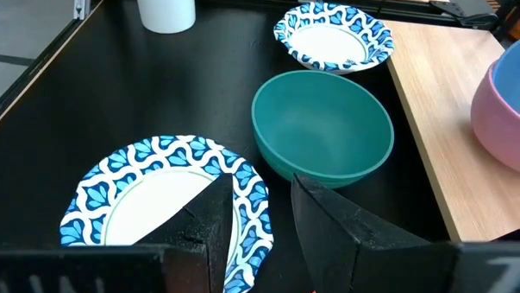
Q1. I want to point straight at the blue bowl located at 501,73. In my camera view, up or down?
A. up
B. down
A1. A

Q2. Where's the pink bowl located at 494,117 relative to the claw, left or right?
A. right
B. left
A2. A

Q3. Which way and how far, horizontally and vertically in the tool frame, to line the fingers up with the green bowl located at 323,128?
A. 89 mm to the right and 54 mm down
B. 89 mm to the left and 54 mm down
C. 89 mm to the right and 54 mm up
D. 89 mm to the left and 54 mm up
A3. A

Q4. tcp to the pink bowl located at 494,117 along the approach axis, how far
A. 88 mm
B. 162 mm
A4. B

